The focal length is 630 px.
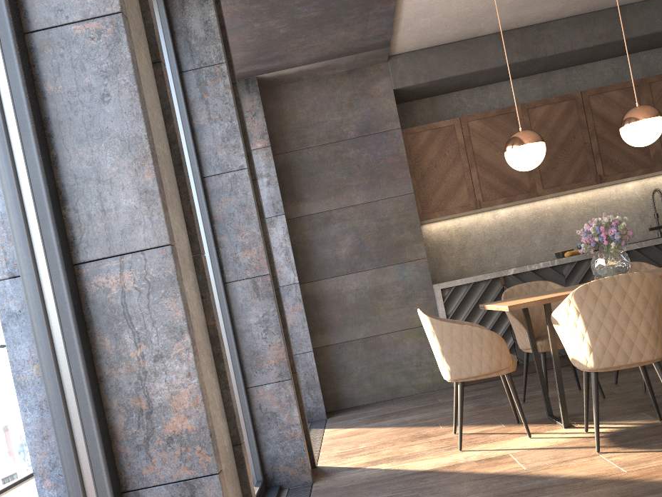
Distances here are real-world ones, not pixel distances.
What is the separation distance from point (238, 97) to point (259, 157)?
158 cm

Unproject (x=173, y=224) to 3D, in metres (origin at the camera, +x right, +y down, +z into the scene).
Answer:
(-0.45, -0.07, 1.82)

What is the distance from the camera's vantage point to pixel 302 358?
538cm

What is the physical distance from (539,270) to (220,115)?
3328 millimetres

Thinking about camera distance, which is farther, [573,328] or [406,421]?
[406,421]

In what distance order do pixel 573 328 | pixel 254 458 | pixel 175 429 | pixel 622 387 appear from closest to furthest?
1. pixel 175 429
2. pixel 573 328
3. pixel 254 458
4. pixel 622 387

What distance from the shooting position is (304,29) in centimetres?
489

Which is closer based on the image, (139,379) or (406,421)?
(139,379)

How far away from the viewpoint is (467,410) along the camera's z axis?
179 inches

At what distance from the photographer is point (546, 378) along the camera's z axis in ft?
13.3

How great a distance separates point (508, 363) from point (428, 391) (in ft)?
7.37

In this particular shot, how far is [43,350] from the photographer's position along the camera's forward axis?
1452 mm

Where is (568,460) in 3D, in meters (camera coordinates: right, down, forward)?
(1.15, 1.02, 2.95)

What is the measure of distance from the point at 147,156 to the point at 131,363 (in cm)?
53

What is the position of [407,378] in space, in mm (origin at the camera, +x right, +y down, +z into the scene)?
(701, 1187, 5663)

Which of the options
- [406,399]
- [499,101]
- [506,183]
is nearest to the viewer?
[406,399]

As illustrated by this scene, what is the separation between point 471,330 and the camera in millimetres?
3468

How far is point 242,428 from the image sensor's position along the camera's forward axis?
3.35m

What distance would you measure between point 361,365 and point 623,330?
3.04 m

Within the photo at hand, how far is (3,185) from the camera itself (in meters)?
1.46

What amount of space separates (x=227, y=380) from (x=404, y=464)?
187cm

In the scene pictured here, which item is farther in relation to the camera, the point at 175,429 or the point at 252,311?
the point at 252,311

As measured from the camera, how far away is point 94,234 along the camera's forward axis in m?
1.63
